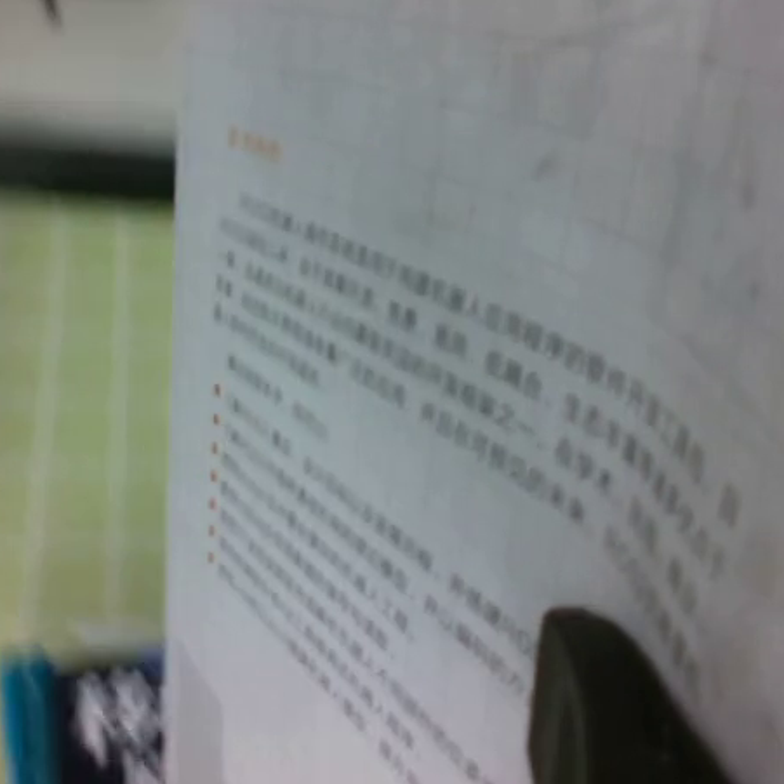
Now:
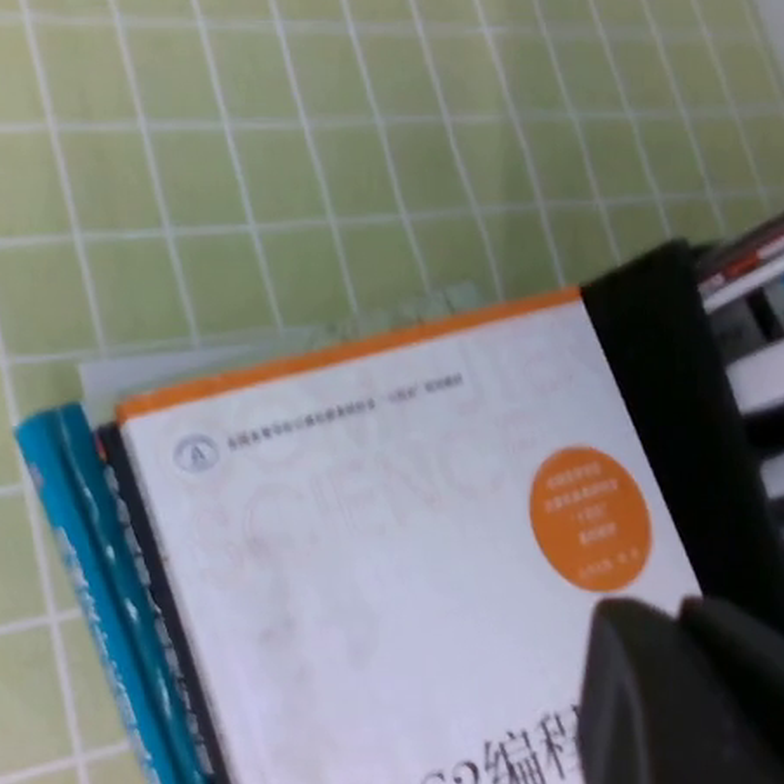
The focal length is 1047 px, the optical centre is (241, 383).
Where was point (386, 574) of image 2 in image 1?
out of view
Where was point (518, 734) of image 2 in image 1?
out of view
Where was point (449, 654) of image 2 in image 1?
out of view
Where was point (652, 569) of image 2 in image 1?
out of view
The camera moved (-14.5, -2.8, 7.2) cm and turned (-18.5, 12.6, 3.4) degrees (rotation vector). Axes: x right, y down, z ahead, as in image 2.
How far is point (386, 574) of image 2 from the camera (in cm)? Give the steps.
In image 1: out of view, so can't triangulate
Estimated depth ~ 33.8 cm
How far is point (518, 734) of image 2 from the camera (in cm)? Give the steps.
In image 1: out of view, so can't triangulate
Estimated depth ~ 33.2 cm
